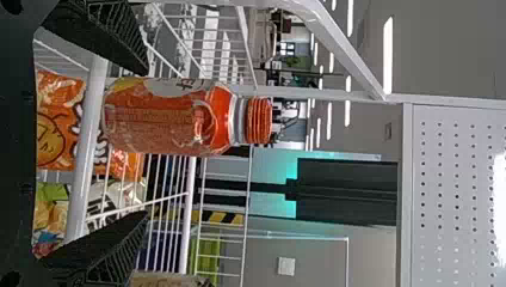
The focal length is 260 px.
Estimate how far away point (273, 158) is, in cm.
210.1
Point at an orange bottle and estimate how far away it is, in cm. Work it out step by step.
Position in the image: (181, 116)
Opposite edges: (186, 154), (188, 79)
Apparent span = √((188 - 186)² + (154 - 79)²) = 75 px
Physical span ≈ 5.8 cm
Depth = focal length × physical span / apparent span = 260 × 5.8 / 75 = 20.1 cm
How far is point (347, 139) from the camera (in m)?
5.638
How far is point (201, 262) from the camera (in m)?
1.748
